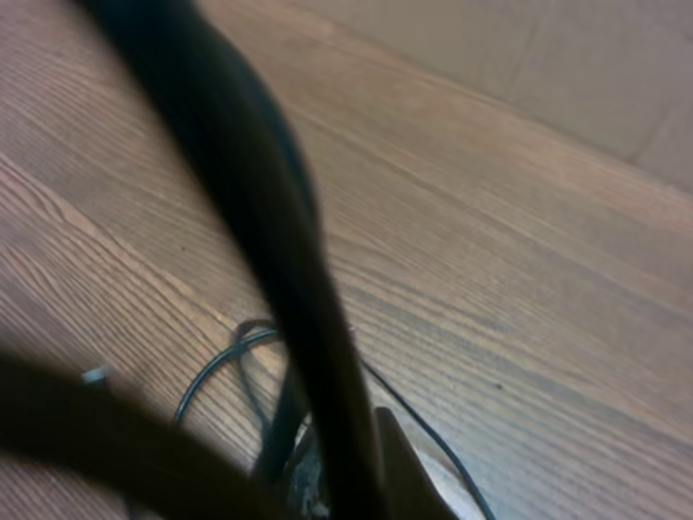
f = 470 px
* **the spot at pixel (609, 321) vs the spot at pixel (159, 155) nearer:** The spot at pixel (609, 321)
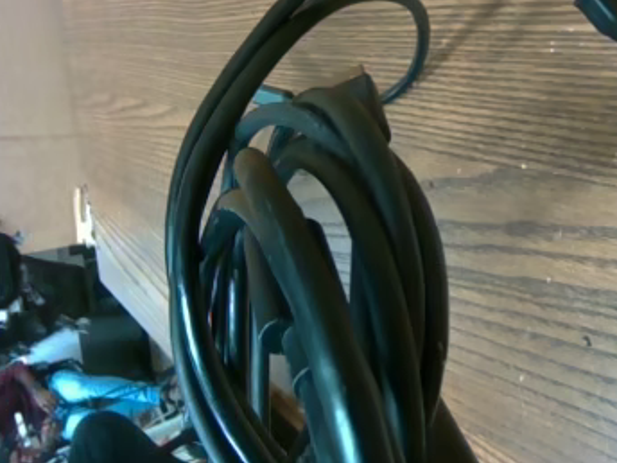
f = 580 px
* **the spot at pixel (45, 234) vs the spot at pixel (382, 201) nearer:** The spot at pixel (382, 201)
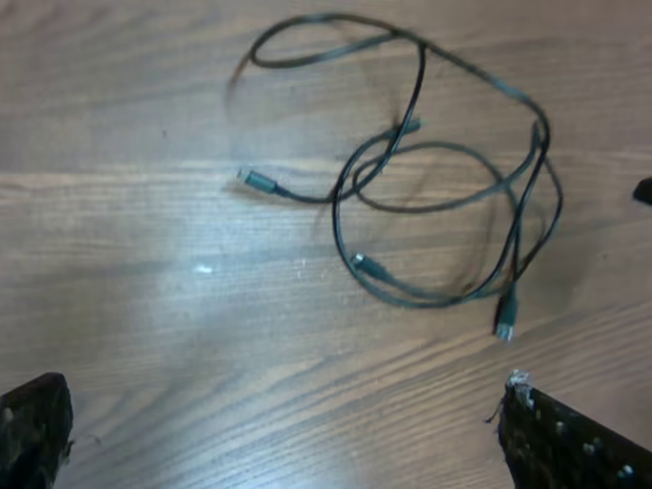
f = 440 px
* **the spot at pixel (421, 23) vs the spot at pixel (75, 132) nearer:** The spot at pixel (75, 132)
